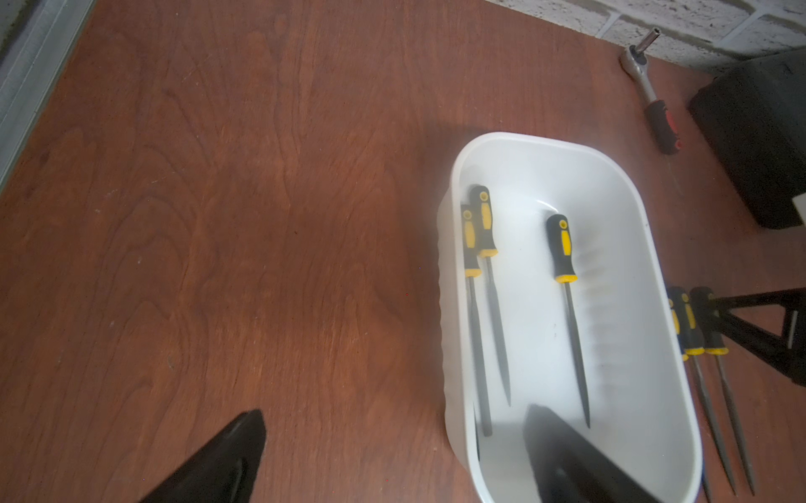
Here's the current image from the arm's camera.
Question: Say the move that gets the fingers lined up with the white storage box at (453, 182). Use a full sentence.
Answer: The horizontal and vertical correction to target the white storage box at (453, 182) is 4.0 cm right and 3.7 cm up.

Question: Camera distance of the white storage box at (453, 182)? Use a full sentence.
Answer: In this image, the depth of the white storage box at (453, 182) is roughly 21.1 cm.

